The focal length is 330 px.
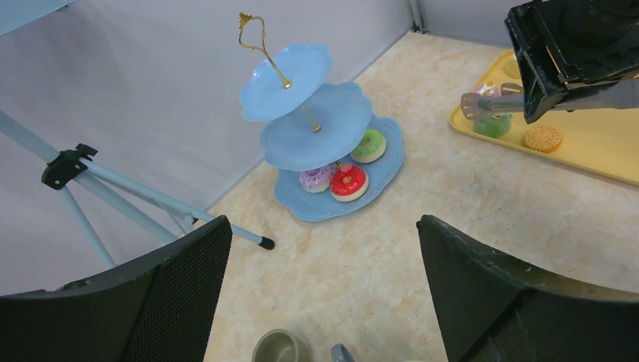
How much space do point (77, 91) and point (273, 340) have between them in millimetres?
501

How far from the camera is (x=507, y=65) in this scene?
23.43 inches

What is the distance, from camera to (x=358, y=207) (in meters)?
0.533

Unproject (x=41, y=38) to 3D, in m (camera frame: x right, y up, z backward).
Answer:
(-0.417, 0.210, -0.475)

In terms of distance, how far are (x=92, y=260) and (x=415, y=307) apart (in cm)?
63.7

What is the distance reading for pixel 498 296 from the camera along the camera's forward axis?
81mm

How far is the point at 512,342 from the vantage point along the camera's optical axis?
7.5cm

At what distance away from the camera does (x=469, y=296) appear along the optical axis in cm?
9.8

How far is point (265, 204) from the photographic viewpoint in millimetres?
652

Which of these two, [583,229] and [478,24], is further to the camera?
[478,24]

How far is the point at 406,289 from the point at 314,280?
0.143 meters

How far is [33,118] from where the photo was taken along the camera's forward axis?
0.512 m

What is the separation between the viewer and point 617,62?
287 mm

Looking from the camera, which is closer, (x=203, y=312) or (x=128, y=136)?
(x=203, y=312)

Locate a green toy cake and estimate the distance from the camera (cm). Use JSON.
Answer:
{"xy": [493, 124], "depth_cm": 50.4}

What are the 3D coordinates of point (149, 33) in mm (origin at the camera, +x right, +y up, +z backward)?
(-297, 250, -546)

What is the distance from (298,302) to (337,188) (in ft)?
0.632

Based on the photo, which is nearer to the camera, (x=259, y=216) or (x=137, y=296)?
(x=137, y=296)
